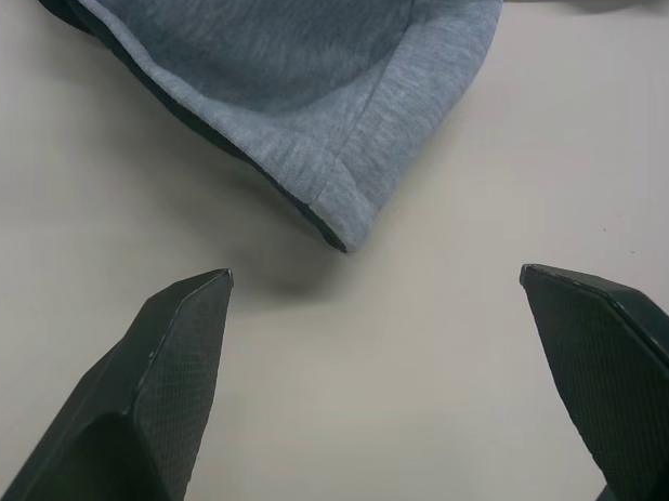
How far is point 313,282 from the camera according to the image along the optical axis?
0.481ft

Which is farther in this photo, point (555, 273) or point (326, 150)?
point (326, 150)

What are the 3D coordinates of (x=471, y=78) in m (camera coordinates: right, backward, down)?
(0.048, -0.149, -0.061)

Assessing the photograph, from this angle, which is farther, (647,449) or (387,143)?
(387,143)

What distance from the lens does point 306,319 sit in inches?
5.55

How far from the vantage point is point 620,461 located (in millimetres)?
68

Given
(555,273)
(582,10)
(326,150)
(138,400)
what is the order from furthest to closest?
(582,10) > (326,150) > (555,273) > (138,400)

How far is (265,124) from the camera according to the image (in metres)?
0.12

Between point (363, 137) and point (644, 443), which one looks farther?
point (363, 137)

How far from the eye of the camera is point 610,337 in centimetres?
7.0

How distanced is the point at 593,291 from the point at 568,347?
0.045 feet

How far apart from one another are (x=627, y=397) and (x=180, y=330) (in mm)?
72

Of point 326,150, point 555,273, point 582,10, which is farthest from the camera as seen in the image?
point 582,10

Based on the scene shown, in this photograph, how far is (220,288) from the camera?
91 millimetres

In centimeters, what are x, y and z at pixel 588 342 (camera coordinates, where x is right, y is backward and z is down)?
(4.5, -7.6, 1.6)

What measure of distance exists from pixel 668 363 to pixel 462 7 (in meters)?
0.14

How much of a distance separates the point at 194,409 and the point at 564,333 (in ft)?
0.23

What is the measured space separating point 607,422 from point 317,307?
0.293ft

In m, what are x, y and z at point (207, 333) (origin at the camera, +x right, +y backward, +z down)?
(-0.025, -0.082, 0.016)

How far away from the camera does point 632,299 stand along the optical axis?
0.07 meters

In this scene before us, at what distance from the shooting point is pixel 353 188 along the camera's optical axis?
5.20 inches

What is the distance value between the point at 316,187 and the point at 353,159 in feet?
0.06

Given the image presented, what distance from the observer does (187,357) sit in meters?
0.07
